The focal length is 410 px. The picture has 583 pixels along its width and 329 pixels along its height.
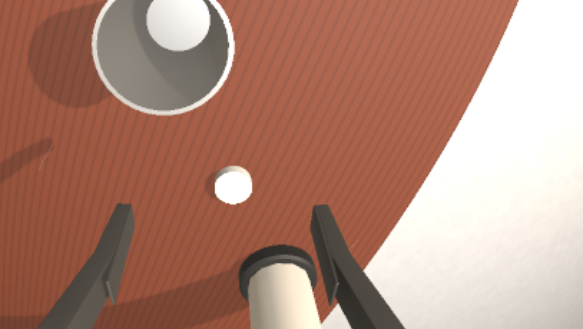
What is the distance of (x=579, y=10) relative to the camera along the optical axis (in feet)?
3.870

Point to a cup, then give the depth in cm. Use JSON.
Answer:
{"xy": [162, 45], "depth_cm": 31.8}

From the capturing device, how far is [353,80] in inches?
14.47

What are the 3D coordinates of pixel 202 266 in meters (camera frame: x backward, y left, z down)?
(-0.448, 0.098, 0.118)

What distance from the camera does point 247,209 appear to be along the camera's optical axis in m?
0.418

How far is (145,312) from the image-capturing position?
475mm

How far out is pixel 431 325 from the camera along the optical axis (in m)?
1.856

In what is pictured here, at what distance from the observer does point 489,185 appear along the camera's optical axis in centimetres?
146.6

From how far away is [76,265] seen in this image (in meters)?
0.423

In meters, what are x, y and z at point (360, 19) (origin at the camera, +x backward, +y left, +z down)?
(-0.340, -0.063, -0.126)

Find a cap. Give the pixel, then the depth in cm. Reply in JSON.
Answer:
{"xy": [232, 185], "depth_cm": 38.6}

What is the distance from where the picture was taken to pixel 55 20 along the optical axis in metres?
0.292
